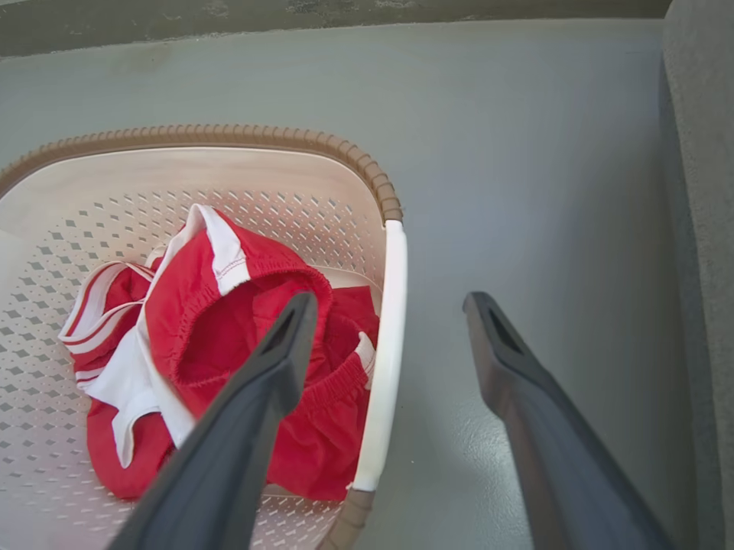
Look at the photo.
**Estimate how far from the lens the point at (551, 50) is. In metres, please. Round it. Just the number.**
0.42

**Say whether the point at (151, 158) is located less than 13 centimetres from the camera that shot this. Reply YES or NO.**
NO

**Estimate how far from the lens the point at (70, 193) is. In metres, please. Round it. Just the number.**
0.27

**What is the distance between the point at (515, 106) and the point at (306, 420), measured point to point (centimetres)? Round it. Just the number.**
38

